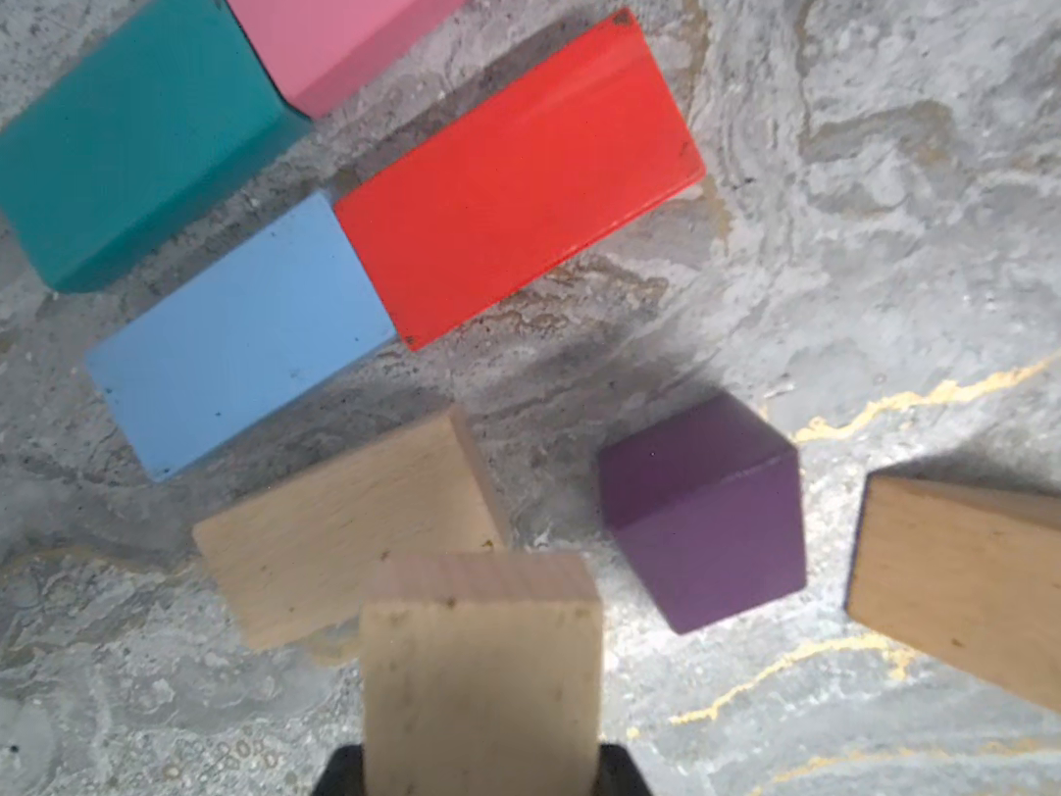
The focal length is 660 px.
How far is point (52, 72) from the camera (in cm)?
13.8
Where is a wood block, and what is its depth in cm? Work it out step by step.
Position in the image: (483, 630)
Edges: (367, 786), (592, 786)
Span in the image = 592 - 367 = 225 px
Physical span ≈ 2.8 cm
Distance from the camera = focal length · physical span / span in the image = 660 · 2.8 / 225 = 8.2 cm
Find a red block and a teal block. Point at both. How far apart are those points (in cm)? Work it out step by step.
Red block: pixel (575, 148), depth ≈ 11.1 cm
Teal block: pixel (163, 120), depth ≈ 12.0 cm
Offset across the image ≈ 7.5 cm
Depth offset = 12.0 - 11.1 = 0.9 cm
Total distance = √(offset across the image² + depth offset²) = √(7.5² + 0.9²) = 7.6 cm
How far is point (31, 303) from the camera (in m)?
0.148
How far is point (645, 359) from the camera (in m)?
0.131
